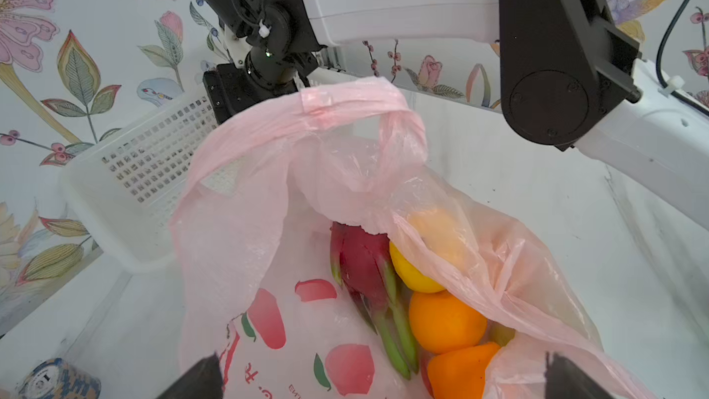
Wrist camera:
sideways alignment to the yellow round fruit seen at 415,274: Right 0.03 meters
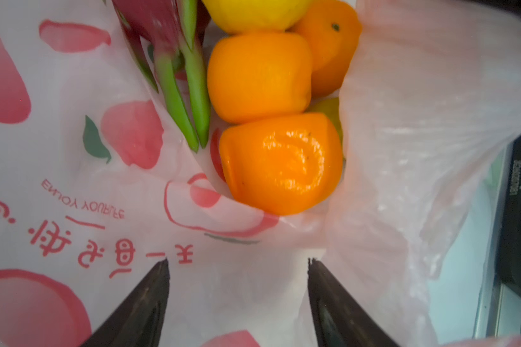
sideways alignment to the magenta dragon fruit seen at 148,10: Left 0.06 meters
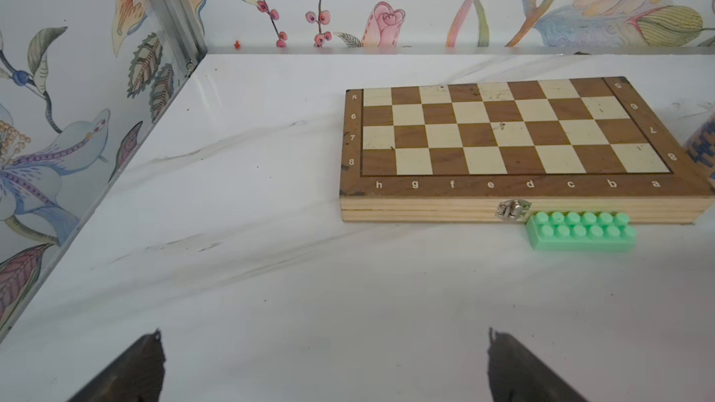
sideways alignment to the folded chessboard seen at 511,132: Right 0.14 meters
